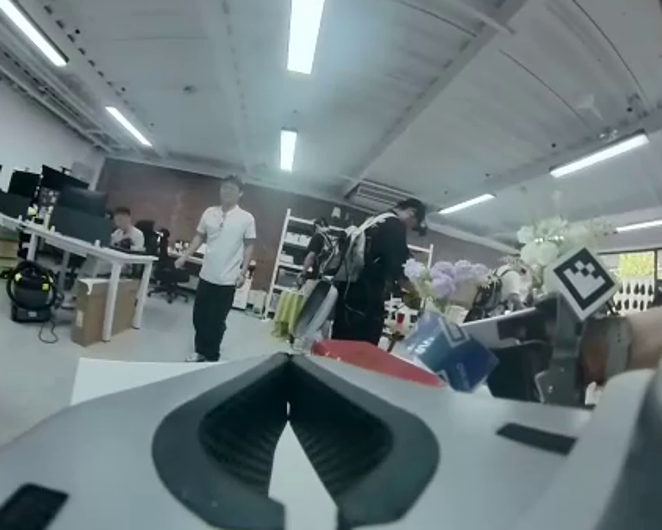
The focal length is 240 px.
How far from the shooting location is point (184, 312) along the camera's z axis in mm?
2843

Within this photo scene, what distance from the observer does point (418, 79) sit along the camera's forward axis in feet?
6.150

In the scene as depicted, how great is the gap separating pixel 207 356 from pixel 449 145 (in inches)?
144.27

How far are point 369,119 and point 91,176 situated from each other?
5556 mm

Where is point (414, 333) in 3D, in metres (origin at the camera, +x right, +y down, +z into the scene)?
(0.086, 0.069, 0.240)

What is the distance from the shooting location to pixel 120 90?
1.953m

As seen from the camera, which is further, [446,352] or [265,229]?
[265,229]

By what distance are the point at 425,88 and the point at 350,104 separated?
0.848 meters

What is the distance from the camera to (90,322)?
1210 millimetres

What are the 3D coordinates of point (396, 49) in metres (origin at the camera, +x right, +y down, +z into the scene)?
(0.642, -1.794, 1.567)

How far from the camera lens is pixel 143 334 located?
5.860 feet

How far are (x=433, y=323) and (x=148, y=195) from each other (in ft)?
17.190

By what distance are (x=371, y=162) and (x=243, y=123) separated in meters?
1.973

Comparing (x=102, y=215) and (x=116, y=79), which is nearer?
(x=102, y=215)

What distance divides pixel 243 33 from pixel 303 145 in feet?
6.656

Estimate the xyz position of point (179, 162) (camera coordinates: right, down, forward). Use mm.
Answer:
(-2995, -2066, 3861)

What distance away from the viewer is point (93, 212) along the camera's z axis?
1.378 meters

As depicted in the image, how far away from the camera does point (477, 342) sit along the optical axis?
20.2 cm

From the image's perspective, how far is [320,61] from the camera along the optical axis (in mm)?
1790

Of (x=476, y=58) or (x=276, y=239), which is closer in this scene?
(x=476, y=58)

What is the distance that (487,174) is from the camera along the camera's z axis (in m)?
3.381

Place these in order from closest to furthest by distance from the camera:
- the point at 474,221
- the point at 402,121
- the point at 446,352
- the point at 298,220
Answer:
the point at 446,352 < the point at 402,121 < the point at 298,220 < the point at 474,221

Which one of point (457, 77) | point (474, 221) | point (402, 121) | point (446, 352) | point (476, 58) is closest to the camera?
point (446, 352)
